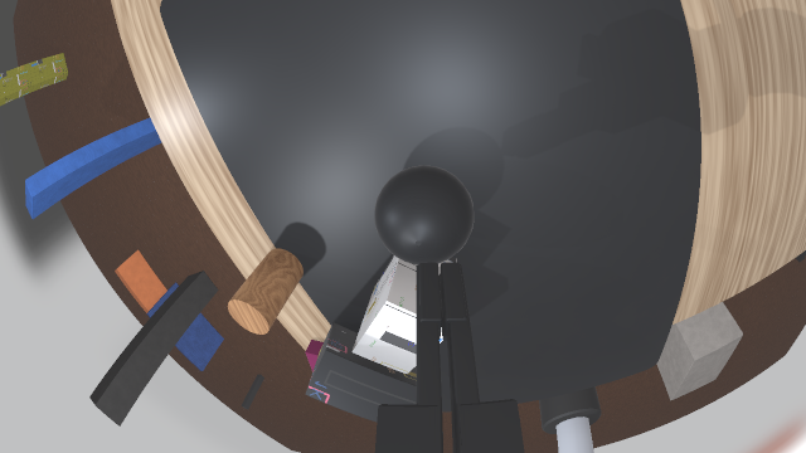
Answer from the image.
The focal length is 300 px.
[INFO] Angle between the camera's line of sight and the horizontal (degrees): 58
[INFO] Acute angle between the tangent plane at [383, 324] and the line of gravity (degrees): 90
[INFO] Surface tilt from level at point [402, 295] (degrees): 90
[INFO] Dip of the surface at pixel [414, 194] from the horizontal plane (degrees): 50
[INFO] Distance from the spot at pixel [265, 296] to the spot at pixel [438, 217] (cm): 14.2
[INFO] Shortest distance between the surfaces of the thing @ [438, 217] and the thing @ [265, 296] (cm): 9.9
